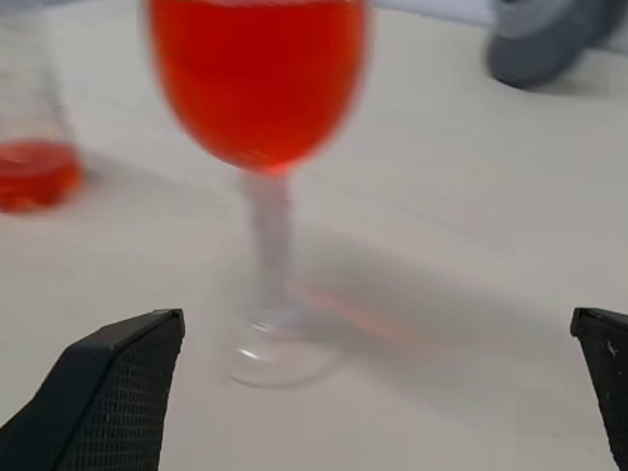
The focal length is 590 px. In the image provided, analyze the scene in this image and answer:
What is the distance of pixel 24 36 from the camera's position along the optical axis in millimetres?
300

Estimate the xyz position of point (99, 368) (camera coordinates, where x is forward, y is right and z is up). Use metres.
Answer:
(0.071, -0.027, -0.017)

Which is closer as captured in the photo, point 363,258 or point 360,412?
point 360,412

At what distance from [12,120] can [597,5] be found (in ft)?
1.412

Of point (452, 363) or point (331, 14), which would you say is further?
point (452, 363)

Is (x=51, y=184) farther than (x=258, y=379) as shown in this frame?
Yes

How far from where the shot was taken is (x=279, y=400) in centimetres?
22.2

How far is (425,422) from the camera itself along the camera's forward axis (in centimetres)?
21.1

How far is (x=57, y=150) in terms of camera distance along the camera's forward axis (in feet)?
1.107

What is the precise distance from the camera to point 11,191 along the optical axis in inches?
13.00

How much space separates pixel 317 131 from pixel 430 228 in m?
0.144

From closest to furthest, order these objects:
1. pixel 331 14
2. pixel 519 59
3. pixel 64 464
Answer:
1. pixel 64 464
2. pixel 331 14
3. pixel 519 59

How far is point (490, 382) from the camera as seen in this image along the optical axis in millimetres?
225

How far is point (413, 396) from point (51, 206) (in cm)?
24.5

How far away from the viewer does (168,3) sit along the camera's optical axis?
0.165 metres

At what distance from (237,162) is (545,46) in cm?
35.6

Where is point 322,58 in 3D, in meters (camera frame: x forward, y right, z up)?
(0.176, 0.003, 0.053)

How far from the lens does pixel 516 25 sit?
1.500 feet

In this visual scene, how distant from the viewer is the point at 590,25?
0.460 meters

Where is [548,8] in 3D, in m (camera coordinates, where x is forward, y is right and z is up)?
(0.446, 0.178, 0.172)

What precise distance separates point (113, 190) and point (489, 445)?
268 mm

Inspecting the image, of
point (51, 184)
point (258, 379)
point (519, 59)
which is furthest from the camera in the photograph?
point (519, 59)

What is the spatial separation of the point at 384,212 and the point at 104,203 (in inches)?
6.56
